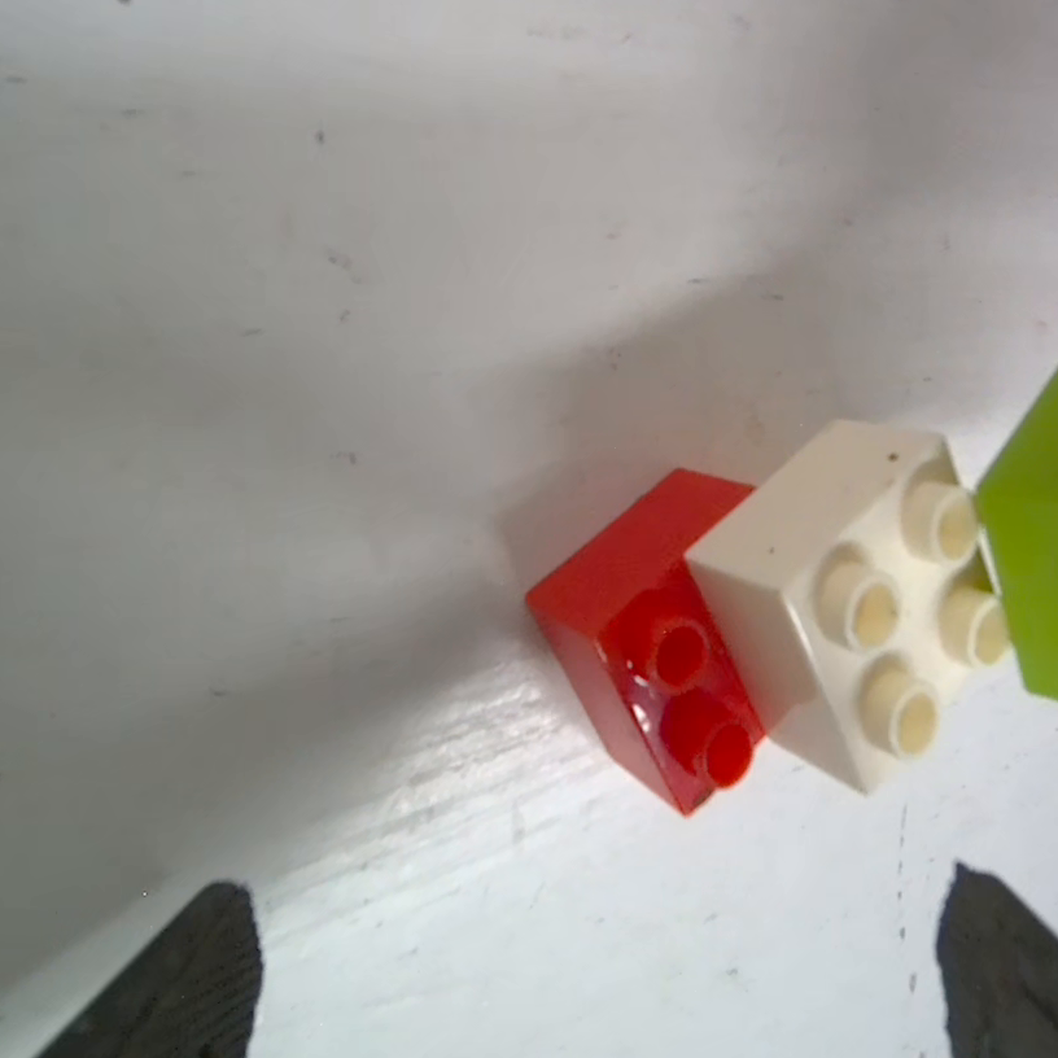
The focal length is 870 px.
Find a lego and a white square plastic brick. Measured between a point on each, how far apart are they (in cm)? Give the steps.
Lego: at (623, 616), depth ≈ 10.8 cm
White square plastic brick: at (847, 584), depth ≈ 10.0 cm
Difference in the image plane ≈ 2.6 cm
Depth difference = 10.8 - 10.0 = 0.8 cm
Straight-line distance = √(difference in the image plane² + depth difference²) = √(2.6² + 0.8²) = 2.7 cm
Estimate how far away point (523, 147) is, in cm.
11.5
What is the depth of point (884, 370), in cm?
15.2
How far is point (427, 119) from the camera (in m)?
0.11
